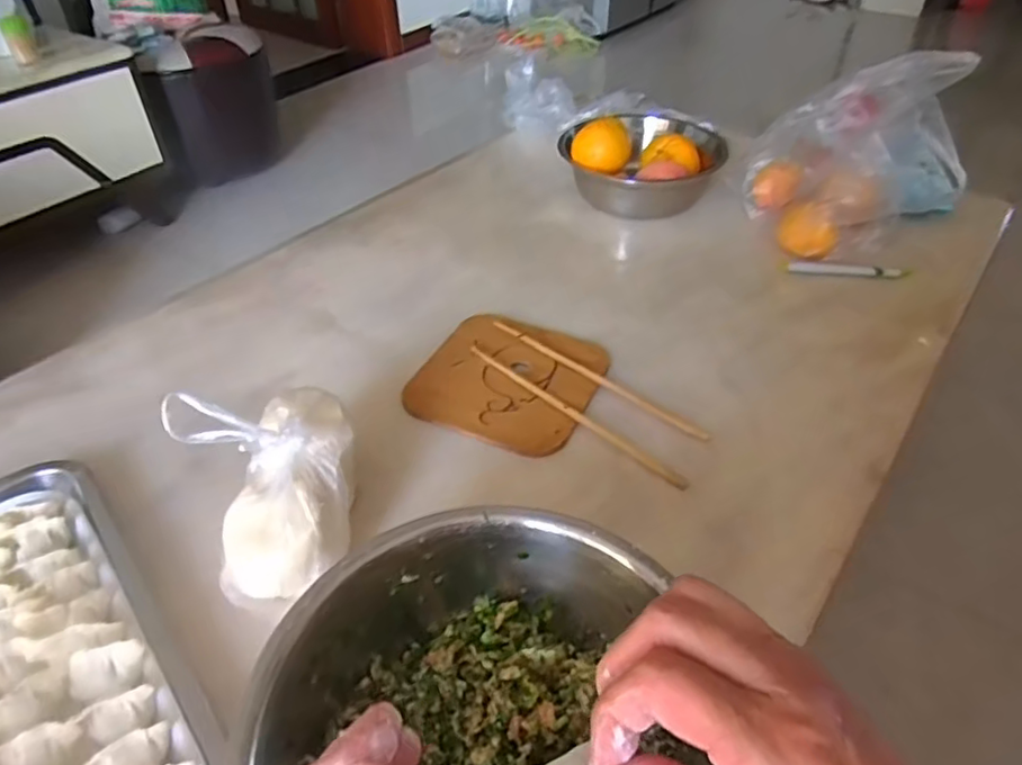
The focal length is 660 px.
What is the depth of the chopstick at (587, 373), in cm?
61.9
